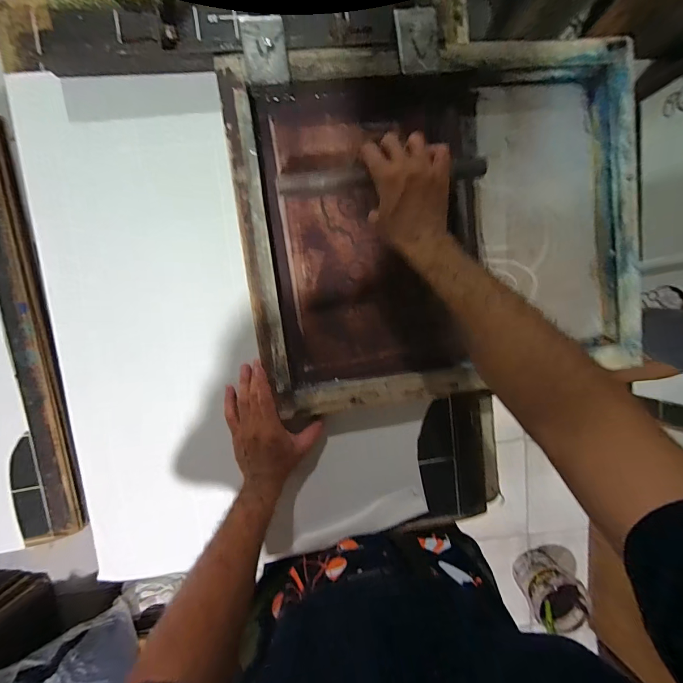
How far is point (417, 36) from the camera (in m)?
0.43
